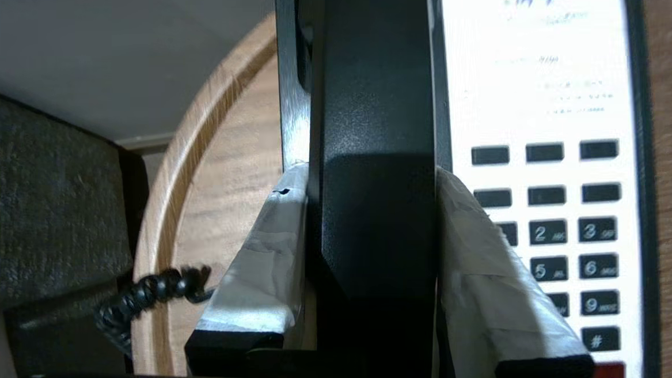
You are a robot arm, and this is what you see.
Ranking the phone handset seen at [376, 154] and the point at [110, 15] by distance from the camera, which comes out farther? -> The point at [110, 15]
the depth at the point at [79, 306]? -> 56.9 cm
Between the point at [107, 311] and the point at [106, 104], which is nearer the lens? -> The point at [107, 311]
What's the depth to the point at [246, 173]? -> 22.4 cm
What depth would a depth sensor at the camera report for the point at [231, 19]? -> 41.0 cm
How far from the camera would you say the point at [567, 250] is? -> 16.2 cm
